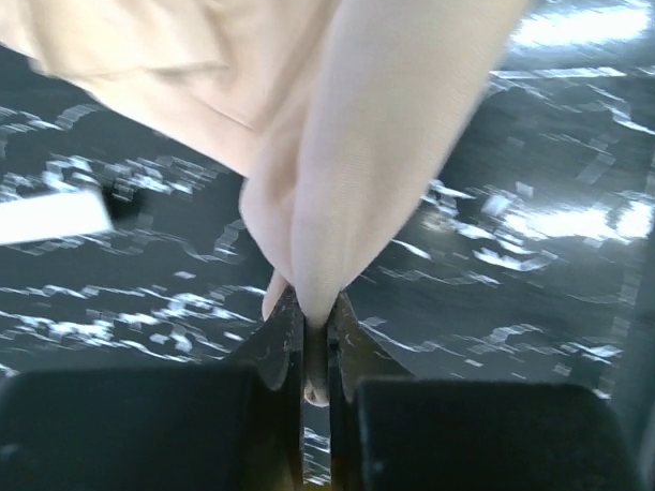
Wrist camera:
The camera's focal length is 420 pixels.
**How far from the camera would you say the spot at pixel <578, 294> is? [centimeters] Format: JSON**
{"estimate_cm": 24.8}

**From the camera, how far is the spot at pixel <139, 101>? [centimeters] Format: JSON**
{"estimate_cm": 26.7}

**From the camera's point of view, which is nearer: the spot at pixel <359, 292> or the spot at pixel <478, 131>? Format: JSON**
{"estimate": "spot at pixel <478, 131>"}

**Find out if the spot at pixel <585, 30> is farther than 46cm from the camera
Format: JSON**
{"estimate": false}

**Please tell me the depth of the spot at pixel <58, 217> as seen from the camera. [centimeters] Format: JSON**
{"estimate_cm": 28.9}

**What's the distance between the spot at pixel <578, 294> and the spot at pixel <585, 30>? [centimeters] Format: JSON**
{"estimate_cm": 14.4}

